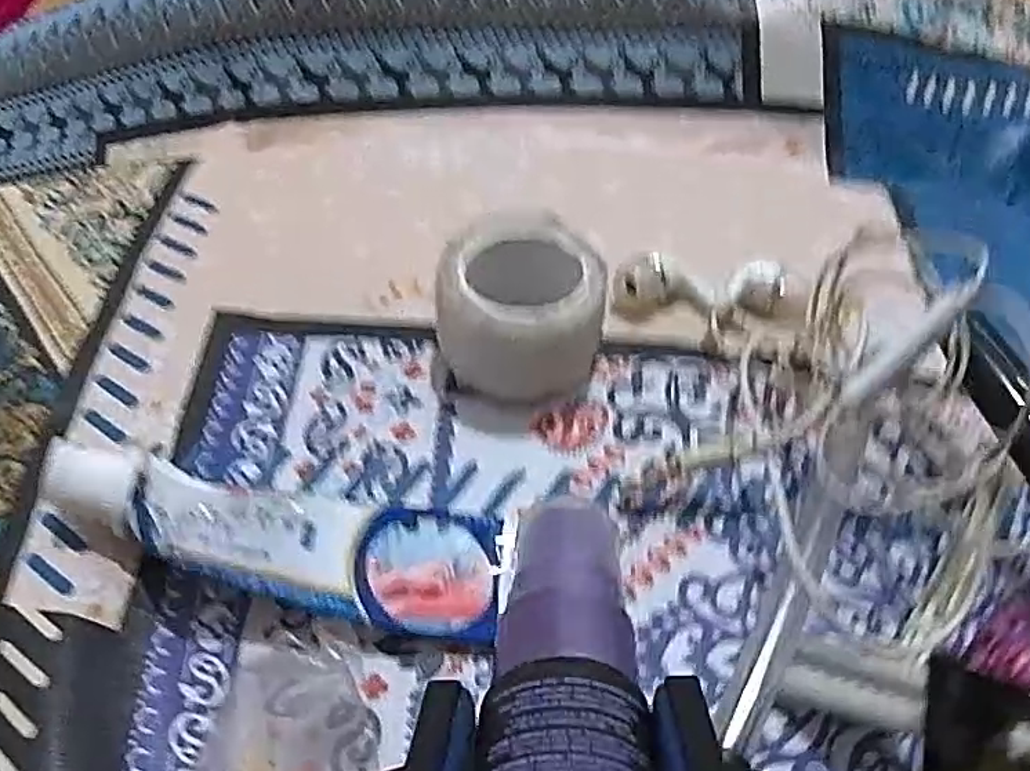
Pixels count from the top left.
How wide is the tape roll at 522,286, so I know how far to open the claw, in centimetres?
3.5 centimetres
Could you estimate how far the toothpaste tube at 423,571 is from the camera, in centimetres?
15.4 centimetres
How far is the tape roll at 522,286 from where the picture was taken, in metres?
0.181 metres
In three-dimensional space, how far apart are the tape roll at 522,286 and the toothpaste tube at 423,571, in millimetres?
67 millimetres
